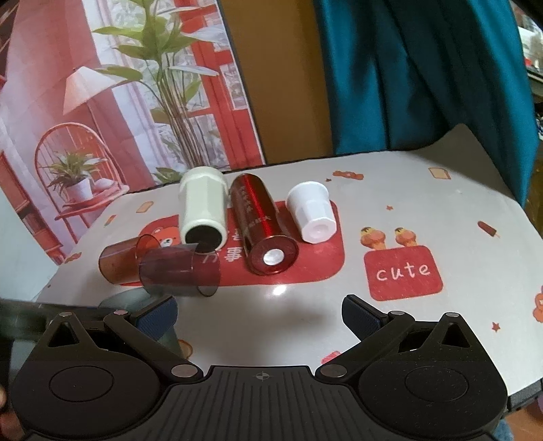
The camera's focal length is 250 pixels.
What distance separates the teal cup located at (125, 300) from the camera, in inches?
About 13.5in.
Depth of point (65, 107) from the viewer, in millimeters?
About 594mm.
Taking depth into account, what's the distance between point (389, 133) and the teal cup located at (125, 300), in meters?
About 0.598m.
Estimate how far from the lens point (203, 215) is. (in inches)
About 13.6in.
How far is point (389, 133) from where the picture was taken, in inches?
About 18.3in.
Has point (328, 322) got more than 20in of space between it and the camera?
Nope.
